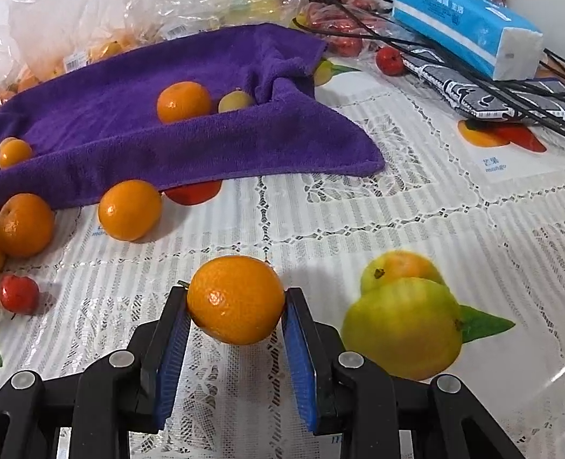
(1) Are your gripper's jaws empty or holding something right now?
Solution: Holding an orange fruit
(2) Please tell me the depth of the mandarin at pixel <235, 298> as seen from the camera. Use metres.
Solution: 0.103
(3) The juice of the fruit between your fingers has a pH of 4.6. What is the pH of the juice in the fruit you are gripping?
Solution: 4.6
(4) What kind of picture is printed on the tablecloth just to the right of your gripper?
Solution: Fruit with a green leaf
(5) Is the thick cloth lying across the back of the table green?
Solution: No, it's purple
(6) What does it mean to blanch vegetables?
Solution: Boil briefly, then cool in ice water
